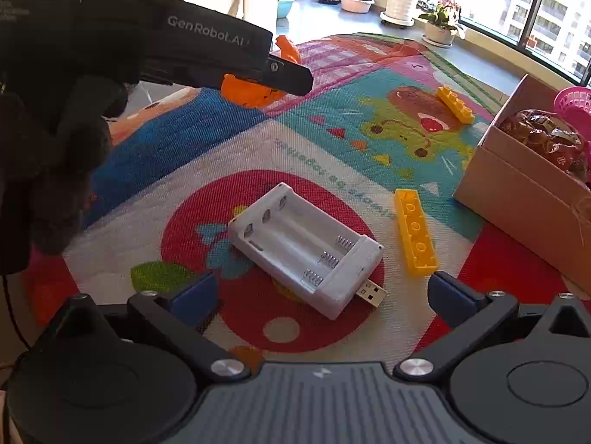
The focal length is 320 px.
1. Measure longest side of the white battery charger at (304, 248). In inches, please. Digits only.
3.6
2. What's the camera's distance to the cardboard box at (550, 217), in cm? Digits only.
18.6
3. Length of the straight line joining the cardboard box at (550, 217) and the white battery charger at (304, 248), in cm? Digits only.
17.1
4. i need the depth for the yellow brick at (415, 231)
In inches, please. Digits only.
7.8
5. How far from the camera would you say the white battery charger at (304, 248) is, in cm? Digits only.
18.2
